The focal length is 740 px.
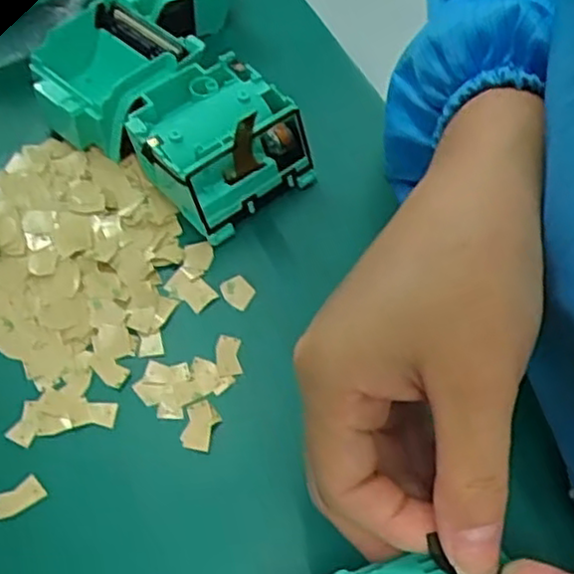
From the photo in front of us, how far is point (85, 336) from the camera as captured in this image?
13.45 inches

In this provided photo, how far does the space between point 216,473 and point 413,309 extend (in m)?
0.140

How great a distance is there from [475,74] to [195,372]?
0.573ft

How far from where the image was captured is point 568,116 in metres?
0.224

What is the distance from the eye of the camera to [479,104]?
0.262m

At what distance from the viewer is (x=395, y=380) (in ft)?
0.721

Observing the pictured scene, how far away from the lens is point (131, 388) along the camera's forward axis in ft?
1.092

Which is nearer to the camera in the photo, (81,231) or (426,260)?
(426,260)

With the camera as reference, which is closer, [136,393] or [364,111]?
[136,393]

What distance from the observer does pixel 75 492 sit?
1.009 feet

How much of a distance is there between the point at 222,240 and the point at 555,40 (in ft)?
0.616

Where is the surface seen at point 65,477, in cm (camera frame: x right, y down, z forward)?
(-9.2, 7.9, 31.0)

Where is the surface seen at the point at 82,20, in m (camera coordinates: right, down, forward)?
(-0.112, -0.146, 0.407)

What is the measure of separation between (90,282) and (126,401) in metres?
0.061

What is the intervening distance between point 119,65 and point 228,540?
0.258 m

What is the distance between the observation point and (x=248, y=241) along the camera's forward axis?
14.82 inches

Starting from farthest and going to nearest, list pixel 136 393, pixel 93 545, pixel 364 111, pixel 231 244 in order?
1. pixel 364 111
2. pixel 231 244
3. pixel 136 393
4. pixel 93 545

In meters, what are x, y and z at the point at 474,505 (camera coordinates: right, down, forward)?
(0.055, 0.064, 0.215)

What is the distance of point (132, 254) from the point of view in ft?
1.185

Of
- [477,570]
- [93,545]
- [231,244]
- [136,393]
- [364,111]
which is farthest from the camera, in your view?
[364,111]

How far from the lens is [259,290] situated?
359mm

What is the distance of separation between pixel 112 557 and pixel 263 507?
0.064 m
